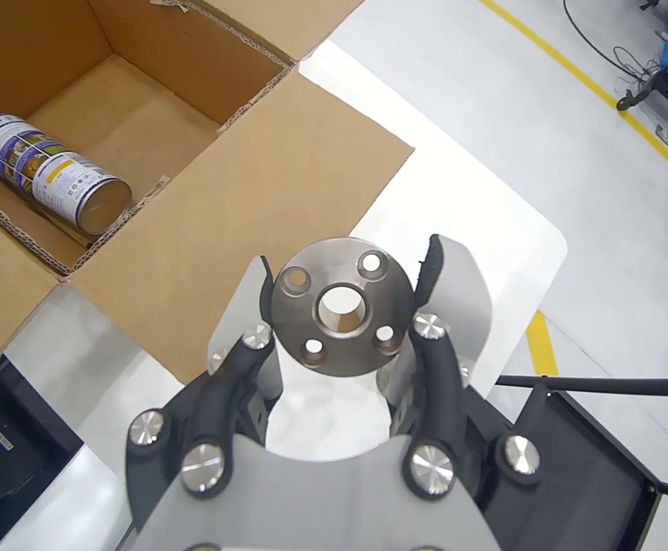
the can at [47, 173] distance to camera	26.9 centimeters
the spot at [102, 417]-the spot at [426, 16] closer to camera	The spot at [102, 417]
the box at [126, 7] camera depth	27.9 centimeters
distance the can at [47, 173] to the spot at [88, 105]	14.8 centimeters
